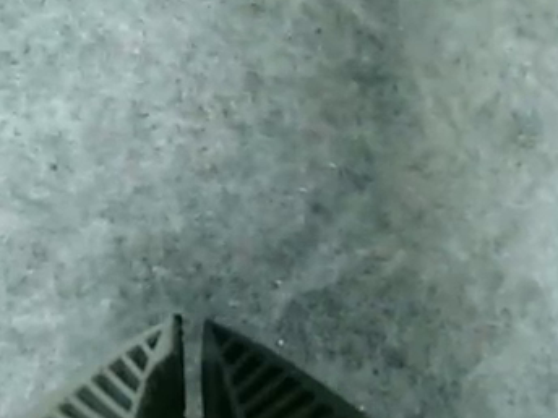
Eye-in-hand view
Taking depth into account, the spot at pixel (351, 86) and the spot at pixel (461, 302) are 56 mm apart.
The z-distance from the camera to the spot at pixel (12, 177) is 149 mm.
The straight-line distance between the spot at pixel (484, 39) and the spot at pixel (506, 7) is 10 mm.
The distance between the lens and the spot at pixel (461, 302) is 173 mm.
Seen from the camera, the spot at pixel (506, 7) lies at a depth of 179 mm.
The depth of the spot at pixel (553, 154) is 181 mm.
